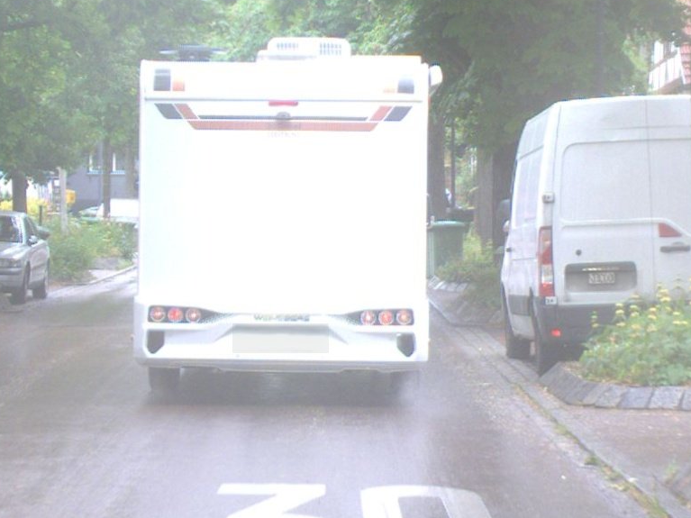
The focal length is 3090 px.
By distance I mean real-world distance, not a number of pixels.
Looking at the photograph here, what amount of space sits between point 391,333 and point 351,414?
67 centimetres

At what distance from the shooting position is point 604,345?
2797cm

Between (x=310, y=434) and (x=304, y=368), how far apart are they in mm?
487

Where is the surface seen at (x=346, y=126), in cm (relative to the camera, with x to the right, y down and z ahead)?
(0, -98, 2298)

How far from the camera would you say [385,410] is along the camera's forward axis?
23.0 metres

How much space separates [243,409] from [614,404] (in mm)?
2775

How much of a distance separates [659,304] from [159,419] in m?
6.43

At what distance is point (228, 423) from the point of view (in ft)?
75.2

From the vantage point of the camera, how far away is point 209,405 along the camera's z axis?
2307 centimetres

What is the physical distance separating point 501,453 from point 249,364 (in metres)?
4.33

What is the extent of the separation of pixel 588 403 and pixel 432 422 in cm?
224

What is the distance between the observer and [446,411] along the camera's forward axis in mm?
22923

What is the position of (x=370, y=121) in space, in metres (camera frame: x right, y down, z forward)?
(0.19, -1.02, 22.98)

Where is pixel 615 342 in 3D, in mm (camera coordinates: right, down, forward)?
(2246, 694, 25626)

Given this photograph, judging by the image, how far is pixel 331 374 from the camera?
2298 cm

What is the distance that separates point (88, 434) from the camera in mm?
20120

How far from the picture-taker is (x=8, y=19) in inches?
1841

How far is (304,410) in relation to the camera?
2300 centimetres
